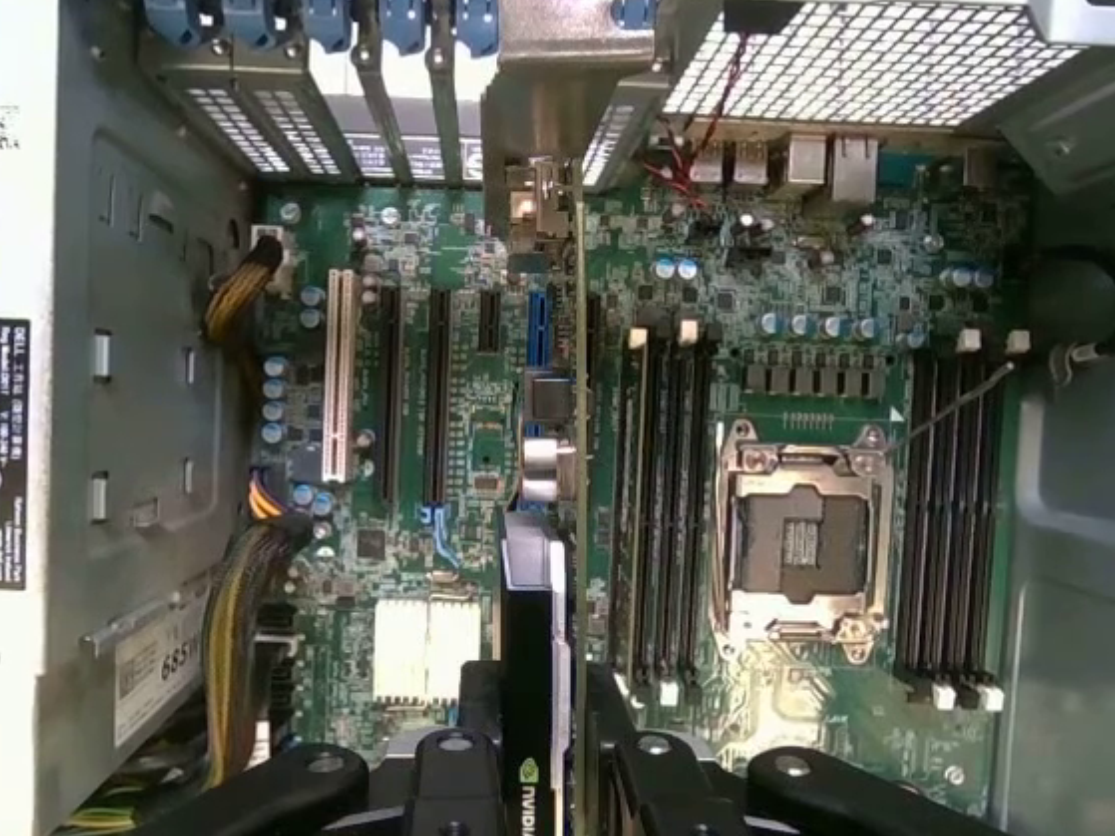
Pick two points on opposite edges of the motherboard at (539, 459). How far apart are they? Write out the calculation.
True size ≈ 32.0 cm
Opposite edges: (253, 443), (1008, 486)
Size in pixels = sqrt((1008 - 253)^2 + (486 - 443)^2) = 756 px
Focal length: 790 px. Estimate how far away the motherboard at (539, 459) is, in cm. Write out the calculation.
Depth = focal length * true size / size in pixels = 790 * 32.0 / 756 = 33.4 cm
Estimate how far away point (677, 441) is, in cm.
32.8
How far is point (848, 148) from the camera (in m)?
0.296
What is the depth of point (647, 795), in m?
0.102
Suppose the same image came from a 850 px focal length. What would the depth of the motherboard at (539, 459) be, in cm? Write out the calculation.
Depth = focal length * true size / size in pixels = 850 * 32.0 / 756 = 36.0 cm
